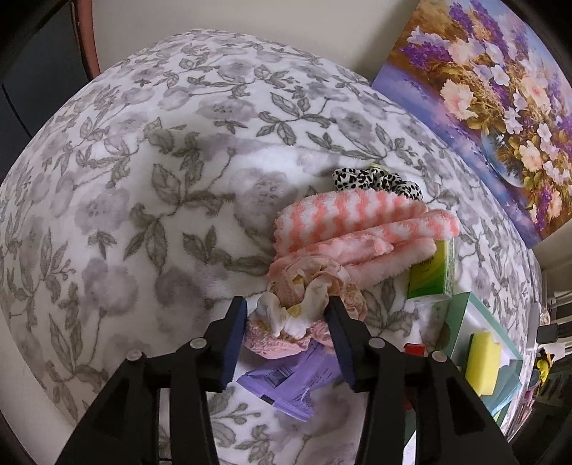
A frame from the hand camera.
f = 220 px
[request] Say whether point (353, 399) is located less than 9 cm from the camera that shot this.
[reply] No.
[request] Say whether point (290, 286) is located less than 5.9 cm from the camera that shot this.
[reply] No.
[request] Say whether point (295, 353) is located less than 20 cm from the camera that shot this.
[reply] Yes.
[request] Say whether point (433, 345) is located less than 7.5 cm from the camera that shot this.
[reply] No.
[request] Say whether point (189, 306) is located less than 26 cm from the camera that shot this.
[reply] Yes.
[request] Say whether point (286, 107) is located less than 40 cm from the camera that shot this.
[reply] Yes.
